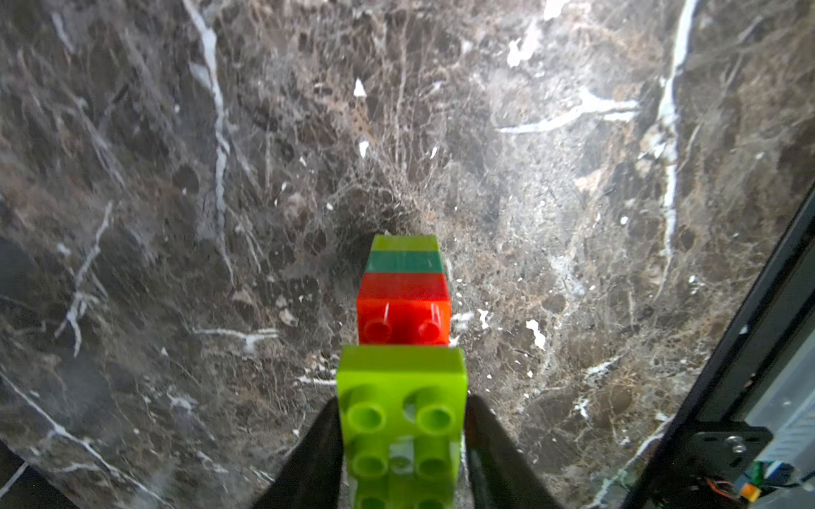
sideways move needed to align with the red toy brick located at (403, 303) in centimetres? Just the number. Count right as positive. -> 0.1
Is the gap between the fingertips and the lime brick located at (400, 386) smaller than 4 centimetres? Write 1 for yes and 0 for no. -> 1
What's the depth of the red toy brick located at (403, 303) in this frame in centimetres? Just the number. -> 10.2
